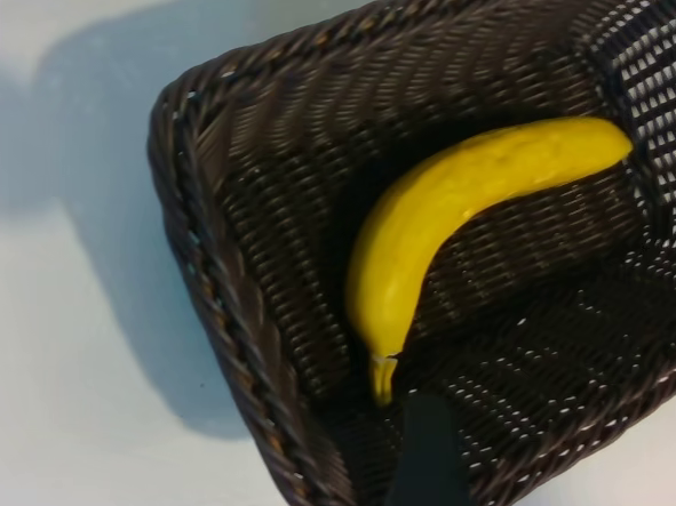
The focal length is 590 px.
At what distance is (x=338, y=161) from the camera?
0.15 meters

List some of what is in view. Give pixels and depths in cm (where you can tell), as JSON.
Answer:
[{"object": "banana", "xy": [455, 217]}, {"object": "basket", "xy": [228, 287], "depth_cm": 11.0}]

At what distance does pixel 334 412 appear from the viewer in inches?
5.73

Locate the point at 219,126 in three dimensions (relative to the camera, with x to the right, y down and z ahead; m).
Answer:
(-0.023, -0.025, 0.115)

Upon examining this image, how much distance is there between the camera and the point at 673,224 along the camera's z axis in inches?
6.54

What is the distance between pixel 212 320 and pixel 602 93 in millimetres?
125

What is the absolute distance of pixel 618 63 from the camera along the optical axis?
0.528ft

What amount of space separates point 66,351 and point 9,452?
0.02 m

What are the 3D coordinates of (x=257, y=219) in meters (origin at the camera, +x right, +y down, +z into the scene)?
(-0.019, -0.008, 0.141)

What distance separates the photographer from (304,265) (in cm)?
14.4

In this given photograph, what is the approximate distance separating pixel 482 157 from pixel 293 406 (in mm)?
72

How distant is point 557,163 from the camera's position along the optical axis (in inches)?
5.81

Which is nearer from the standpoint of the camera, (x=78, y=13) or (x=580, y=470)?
(x=78, y=13)

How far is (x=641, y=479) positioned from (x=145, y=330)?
0.539 feet

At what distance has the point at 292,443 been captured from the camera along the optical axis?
4.46 inches

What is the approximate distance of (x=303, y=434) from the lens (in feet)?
0.39
